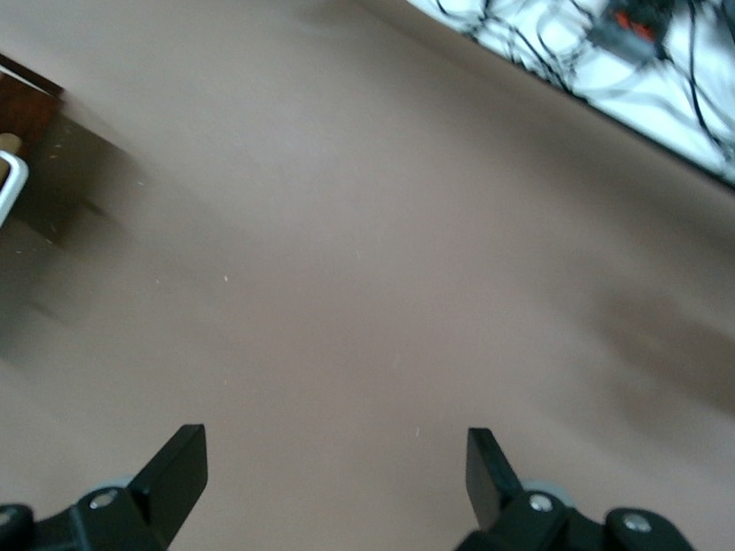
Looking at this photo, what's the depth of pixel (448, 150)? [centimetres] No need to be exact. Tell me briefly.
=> I'd estimate 60 centimeters.
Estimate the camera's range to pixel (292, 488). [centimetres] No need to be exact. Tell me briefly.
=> Somewhere near 62 centimeters.
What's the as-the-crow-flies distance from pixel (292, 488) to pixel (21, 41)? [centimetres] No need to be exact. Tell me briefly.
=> Around 77 centimeters, point to point.
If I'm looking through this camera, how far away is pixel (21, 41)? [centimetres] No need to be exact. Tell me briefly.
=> Estimated at 65 centimeters.
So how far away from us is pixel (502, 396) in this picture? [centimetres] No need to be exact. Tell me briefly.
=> Depth: 60 centimeters.
